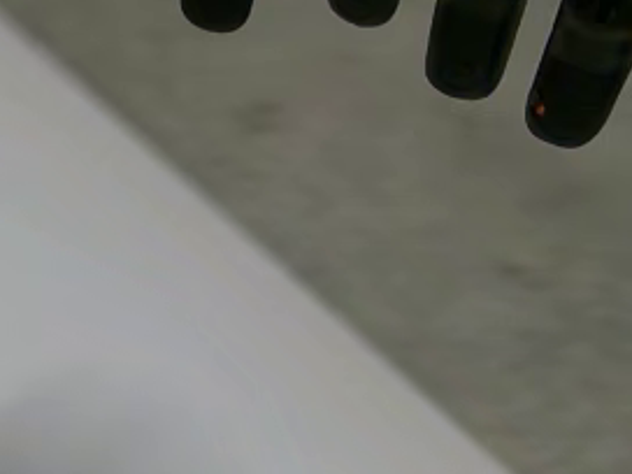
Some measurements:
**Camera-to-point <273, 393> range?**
50.5 cm

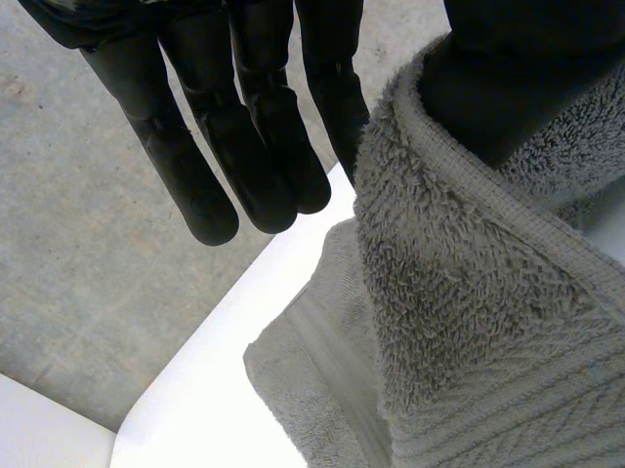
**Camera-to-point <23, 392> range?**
53.0 cm

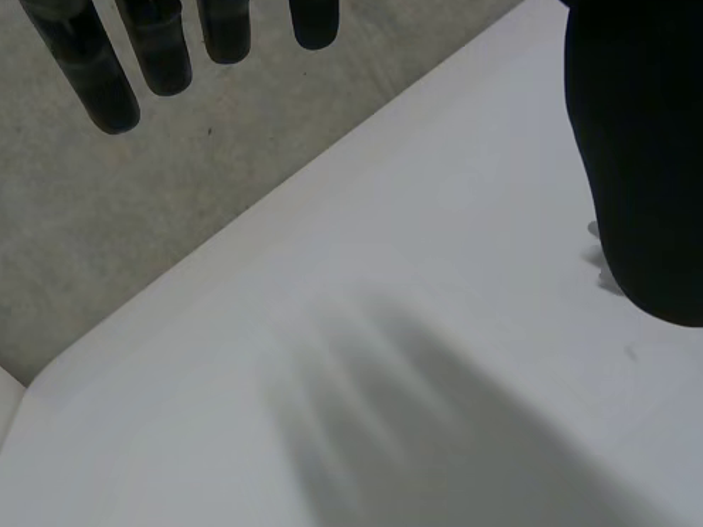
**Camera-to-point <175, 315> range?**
51.3 cm

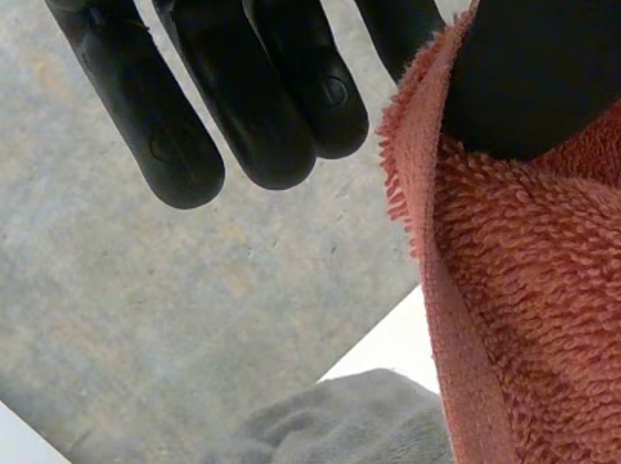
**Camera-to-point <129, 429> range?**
67.9 cm

